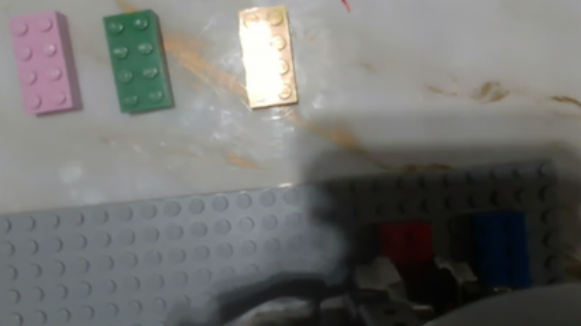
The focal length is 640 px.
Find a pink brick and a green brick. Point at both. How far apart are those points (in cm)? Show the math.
Pink brick: pixel (41, 40), depth ≈ 20.9 cm
Green brick: pixel (131, 27), depth ≈ 20.9 cm
Offset across the image ≈ 3.0 cm
Depth offset = 20.9 − 20.9 = 0.0 cm
Distance = √(offset across the image² + depth offset²) = √(3.0² + 0.0²) = 3.0 cm
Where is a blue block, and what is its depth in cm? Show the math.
Pixel: (498, 227)
Edges: (475, 253), (526, 248)
Size in pixels = √((526 − 475)² + (253 − 248)²) = 51 px
Physical size ≈ 1.6 cm
Distance = focal length × physical size / size in pixels = 640 × 1.6 / 51 = 20.1 cm
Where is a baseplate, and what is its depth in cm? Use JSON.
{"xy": [31, 298], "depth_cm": 21.6}
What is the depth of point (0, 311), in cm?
21.7
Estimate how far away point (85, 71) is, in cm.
21.8
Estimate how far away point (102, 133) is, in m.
0.22
